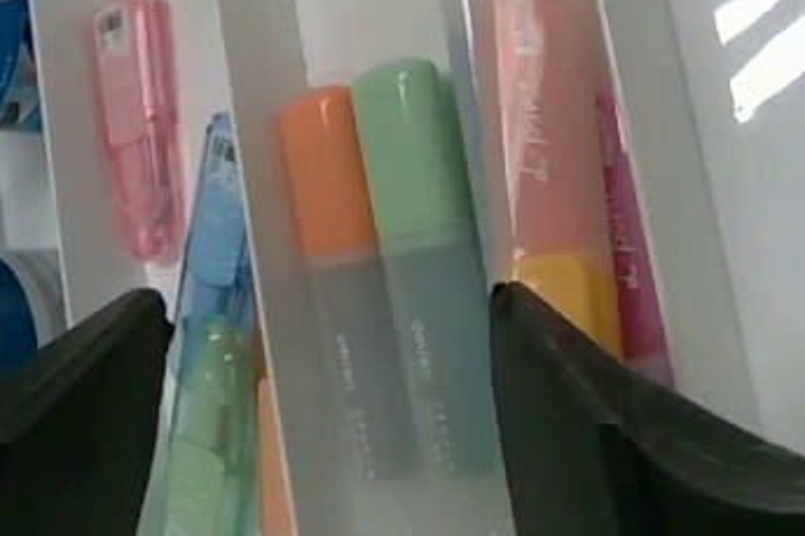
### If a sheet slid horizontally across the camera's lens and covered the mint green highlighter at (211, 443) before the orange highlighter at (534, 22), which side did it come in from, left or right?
left

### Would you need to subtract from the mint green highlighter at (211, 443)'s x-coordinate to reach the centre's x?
no

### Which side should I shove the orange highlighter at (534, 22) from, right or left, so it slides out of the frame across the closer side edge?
left

